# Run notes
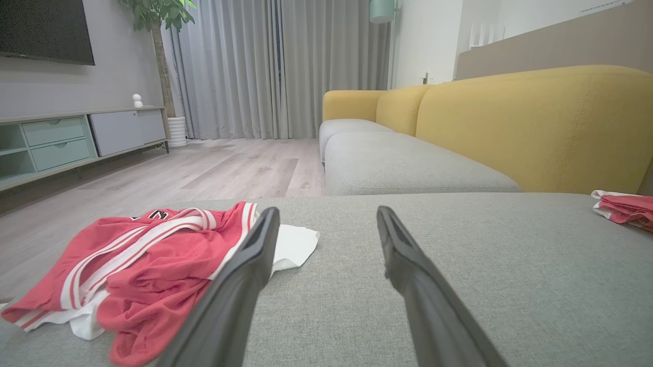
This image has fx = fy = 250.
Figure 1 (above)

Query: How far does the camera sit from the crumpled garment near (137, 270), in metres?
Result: 0.21 meters
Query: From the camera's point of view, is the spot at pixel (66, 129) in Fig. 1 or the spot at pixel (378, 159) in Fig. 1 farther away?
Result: the spot at pixel (66, 129) in Fig. 1
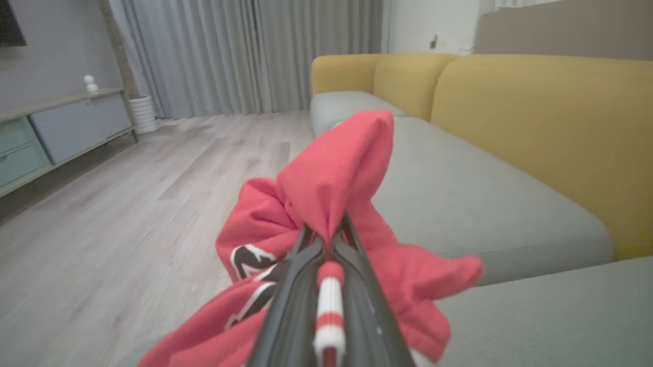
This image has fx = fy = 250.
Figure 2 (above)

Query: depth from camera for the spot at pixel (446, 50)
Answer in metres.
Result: 1.77 meters
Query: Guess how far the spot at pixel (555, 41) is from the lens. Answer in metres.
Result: 0.99 meters
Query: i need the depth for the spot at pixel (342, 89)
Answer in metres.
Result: 2.51 meters
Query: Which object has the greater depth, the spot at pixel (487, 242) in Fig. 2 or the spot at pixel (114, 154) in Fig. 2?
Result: the spot at pixel (114, 154) in Fig. 2
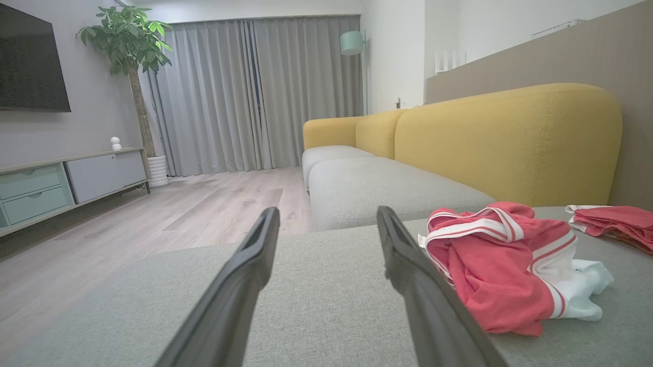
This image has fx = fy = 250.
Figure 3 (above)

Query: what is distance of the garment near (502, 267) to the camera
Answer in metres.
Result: 0.25 meters
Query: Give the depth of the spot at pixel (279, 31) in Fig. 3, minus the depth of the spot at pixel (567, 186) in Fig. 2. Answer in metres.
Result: 2.74 meters
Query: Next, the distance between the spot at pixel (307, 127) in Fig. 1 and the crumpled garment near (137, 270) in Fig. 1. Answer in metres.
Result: 3.76 meters
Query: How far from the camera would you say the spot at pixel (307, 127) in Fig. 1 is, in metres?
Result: 3.81 meters
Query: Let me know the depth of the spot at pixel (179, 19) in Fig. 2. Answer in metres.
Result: 2.82 meters
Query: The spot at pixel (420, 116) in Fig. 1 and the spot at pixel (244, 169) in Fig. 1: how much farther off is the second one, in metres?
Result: 0.50 meters
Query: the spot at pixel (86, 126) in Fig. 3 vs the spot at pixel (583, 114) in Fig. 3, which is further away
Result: the spot at pixel (86, 126) in Fig. 3
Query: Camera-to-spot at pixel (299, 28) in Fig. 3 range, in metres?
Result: 3.45 meters
